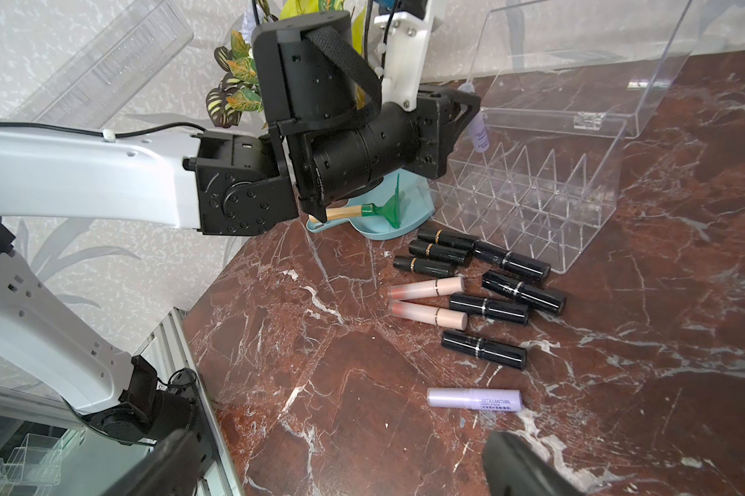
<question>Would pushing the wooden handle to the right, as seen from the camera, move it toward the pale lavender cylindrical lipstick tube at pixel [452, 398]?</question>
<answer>yes</answer>
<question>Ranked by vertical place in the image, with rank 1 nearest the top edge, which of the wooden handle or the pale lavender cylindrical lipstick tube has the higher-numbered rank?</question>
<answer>the pale lavender cylindrical lipstick tube</answer>
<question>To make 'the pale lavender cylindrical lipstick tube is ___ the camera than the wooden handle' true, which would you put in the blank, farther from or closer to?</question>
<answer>closer to</answer>
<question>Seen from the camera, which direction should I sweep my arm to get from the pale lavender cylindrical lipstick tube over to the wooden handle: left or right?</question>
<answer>left</answer>
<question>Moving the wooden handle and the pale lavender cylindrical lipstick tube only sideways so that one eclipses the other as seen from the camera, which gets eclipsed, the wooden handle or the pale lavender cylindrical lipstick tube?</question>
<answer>the wooden handle</answer>
